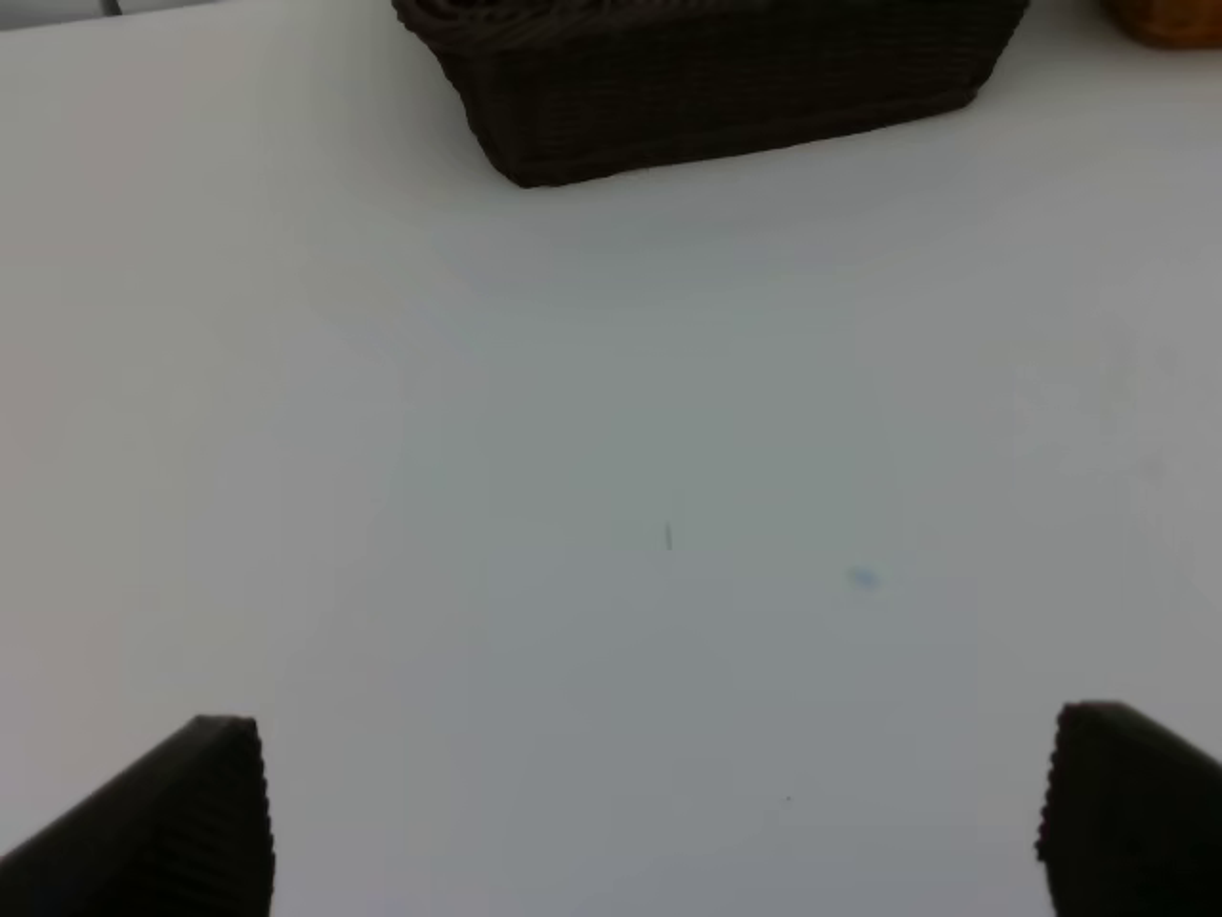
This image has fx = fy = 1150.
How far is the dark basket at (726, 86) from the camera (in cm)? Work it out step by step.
Actual span ≈ 24.8 cm
Edges: (459, 94), (976, 94)
Span in the image = 976 − 459 = 517 px
Depth = focal length × actual span ÷ span in the image = 1150 × 24.8 ÷ 517 = 55.2 cm
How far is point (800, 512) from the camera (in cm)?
44.4
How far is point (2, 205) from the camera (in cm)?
54.3
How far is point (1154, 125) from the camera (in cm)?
56.8
